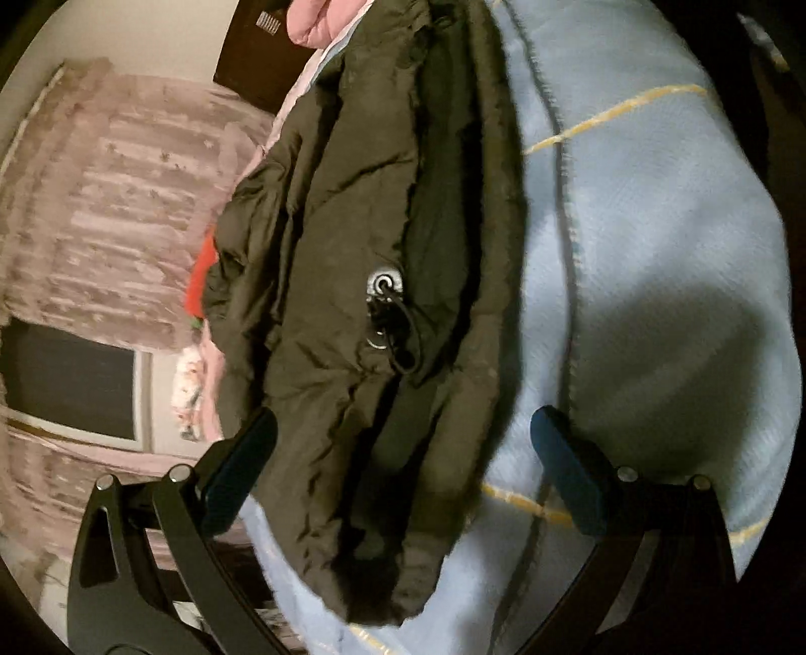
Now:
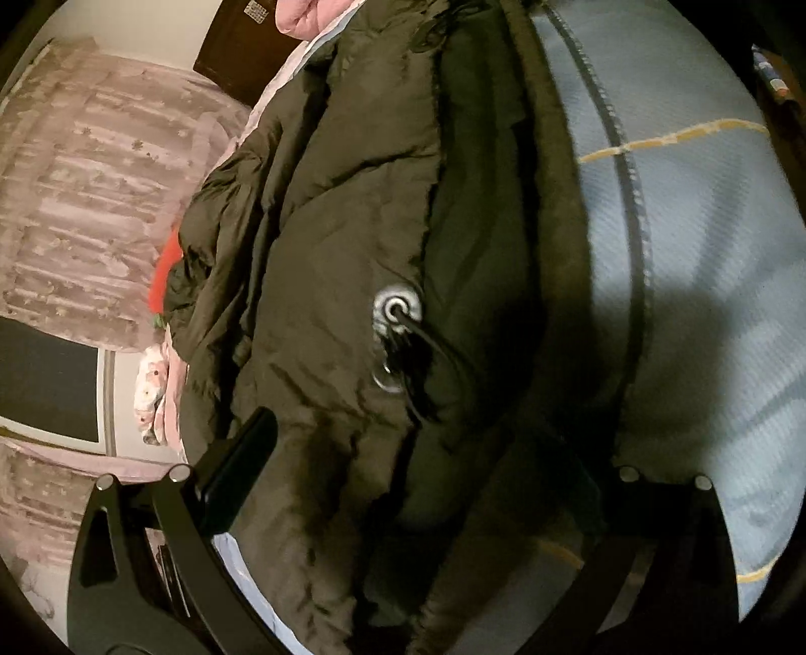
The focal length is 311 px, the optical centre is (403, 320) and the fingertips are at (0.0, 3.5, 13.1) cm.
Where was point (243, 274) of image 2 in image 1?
[273, 270]
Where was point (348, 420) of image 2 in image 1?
[348, 376]
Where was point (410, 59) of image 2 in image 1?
[397, 75]
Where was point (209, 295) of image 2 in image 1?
[244, 291]
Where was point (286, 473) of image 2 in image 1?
[301, 422]
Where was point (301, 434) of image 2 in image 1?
[315, 390]
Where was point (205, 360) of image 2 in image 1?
[241, 346]
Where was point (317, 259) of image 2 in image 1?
[329, 252]
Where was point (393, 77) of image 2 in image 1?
[385, 93]
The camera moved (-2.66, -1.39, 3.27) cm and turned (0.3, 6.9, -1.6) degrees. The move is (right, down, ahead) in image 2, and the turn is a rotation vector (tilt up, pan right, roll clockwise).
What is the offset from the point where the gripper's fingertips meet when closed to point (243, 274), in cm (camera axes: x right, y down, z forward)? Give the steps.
In image 1: (273, 270)
Lens distortion: too large to triangulate
Depth ~ 27.4 cm
Right of the camera ~ -15.7 cm
Down from the camera ~ -4.5 cm
From the fingertips = (right, down, depth) - fingertips = (-15.7, -4.5, 27.4) - (0.0, 3.5, 13.1) = (-15.7, -8.0, 14.3) cm
Would closing now pinch that exact spot? no
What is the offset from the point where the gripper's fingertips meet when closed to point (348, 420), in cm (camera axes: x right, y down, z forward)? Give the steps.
In image 1: (348, 376)
Lens distortion: too large to triangulate
Depth ~ 14.5 cm
Right of the camera ~ -2.7 cm
Down from the camera ~ 4.9 cm
From the fingertips = (right, down, depth) - fingertips = (-2.7, 4.9, 14.5) - (0.0, 3.5, 13.1) = (-2.7, 1.4, 1.4) cm
Would closing now pinch that exact spot? maybe
